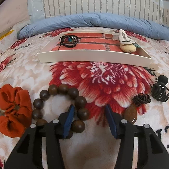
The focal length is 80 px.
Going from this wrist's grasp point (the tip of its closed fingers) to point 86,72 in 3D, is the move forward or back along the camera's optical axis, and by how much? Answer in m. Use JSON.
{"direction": "forward", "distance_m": 0.041}

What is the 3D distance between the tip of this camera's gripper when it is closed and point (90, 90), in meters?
0.031

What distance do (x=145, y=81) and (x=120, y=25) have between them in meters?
0.638

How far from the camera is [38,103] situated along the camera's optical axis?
0.114 m

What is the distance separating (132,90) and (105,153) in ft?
0.406

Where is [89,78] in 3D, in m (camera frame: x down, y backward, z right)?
(-0.011, -0.159, 0.010)

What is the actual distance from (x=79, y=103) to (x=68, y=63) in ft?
0.385

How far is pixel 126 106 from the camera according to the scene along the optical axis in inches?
4.61

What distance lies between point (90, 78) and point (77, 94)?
5.0cm

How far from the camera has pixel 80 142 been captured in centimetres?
8.6

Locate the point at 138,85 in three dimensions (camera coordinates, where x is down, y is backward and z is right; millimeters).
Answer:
(2, -145, 116)

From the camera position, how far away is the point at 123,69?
17.8cm

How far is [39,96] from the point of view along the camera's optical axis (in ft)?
0.412

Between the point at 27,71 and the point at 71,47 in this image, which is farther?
the point at 71,47

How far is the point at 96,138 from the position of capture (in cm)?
8.9

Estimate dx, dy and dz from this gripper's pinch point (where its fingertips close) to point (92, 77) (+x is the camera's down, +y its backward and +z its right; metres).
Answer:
(-0.053, -0.034, 0.006)

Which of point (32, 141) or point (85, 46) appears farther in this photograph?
point (85, 46)

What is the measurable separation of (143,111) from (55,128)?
0.137m

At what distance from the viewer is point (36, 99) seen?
4.64 inches

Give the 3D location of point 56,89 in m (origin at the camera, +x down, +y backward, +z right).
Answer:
(0.009, -0.134, -0.048)

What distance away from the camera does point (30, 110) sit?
0.350ft

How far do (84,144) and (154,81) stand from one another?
0.213 m

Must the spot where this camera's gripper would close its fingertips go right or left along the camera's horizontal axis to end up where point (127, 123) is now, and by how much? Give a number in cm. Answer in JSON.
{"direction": "right", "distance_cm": 3.3}

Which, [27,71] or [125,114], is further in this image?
[27,71]

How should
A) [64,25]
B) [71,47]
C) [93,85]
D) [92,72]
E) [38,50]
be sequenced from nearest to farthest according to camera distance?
[93,85], [92,72], [71,47], [38,50], [64,25]

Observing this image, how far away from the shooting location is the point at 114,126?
65 millimetres

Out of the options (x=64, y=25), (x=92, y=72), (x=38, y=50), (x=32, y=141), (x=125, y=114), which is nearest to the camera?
(x=32, y=141)
